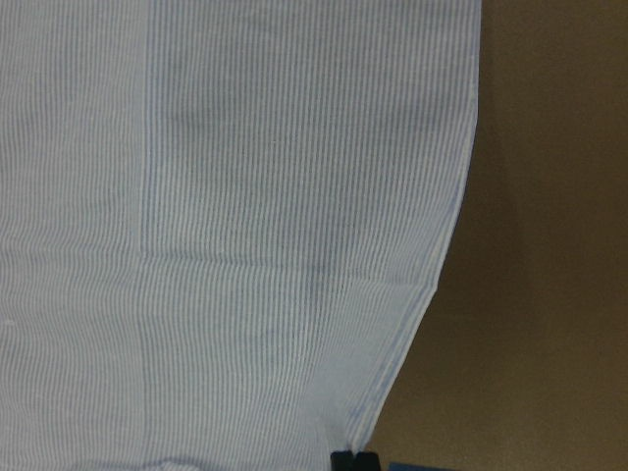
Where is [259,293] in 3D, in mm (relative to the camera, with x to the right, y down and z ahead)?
(-27, 29, 219)

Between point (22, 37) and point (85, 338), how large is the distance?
15.5 cm

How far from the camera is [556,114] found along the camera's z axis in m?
0.196

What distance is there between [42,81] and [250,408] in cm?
19.3

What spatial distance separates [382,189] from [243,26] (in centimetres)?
9.9

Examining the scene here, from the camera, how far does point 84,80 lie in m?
0.223

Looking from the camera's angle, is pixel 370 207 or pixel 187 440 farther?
pixel 187 440

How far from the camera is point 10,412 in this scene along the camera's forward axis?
247mm

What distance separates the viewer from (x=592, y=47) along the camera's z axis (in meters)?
0.192

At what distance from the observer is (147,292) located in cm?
22.4

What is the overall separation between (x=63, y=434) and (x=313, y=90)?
0.729 ft

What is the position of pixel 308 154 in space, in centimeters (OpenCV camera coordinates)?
(-0.3, -3.7, 21.2)

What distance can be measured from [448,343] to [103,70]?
0.693 ft

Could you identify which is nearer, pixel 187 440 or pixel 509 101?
pixel 509 101

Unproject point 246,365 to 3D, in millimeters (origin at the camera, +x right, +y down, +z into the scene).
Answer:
(-34, 65, 224)

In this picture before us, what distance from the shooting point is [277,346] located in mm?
220

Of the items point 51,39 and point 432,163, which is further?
point 51,39

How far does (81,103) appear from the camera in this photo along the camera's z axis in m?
0.224

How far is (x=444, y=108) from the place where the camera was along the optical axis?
0.658 feet

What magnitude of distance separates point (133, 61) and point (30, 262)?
115 mm

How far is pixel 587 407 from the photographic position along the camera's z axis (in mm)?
204
